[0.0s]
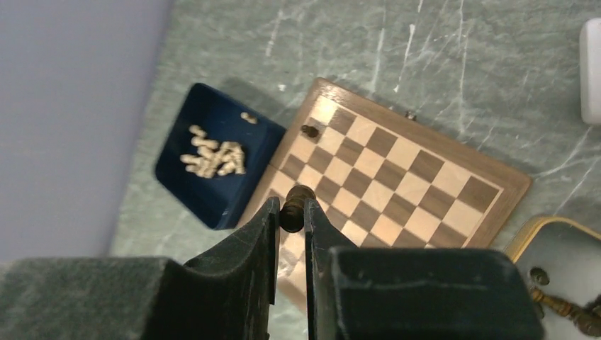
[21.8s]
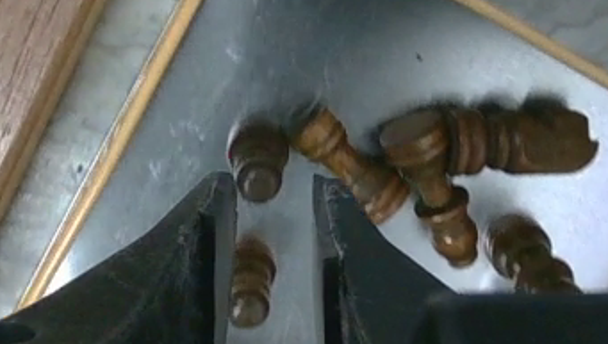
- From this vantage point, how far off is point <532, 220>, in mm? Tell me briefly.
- From the lens, point <532, 220> is about 217 millimeters away.
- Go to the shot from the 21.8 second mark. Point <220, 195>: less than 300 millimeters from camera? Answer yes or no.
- Yes
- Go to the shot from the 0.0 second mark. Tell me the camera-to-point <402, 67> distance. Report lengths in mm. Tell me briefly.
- Point <402, 67> is at a depth of 407 millimeters.
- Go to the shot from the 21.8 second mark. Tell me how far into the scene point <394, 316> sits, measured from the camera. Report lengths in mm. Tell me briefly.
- The camera sees point <394, 316> at a depth of 82 millimeters.
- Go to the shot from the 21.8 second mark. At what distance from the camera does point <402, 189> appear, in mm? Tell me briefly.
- The camera is separated from point <402, 189> by 193 millimeters.
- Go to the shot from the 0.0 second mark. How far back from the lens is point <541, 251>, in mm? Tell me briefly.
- Looking through the camera, point <541, 251> is about 317 millimeters away.
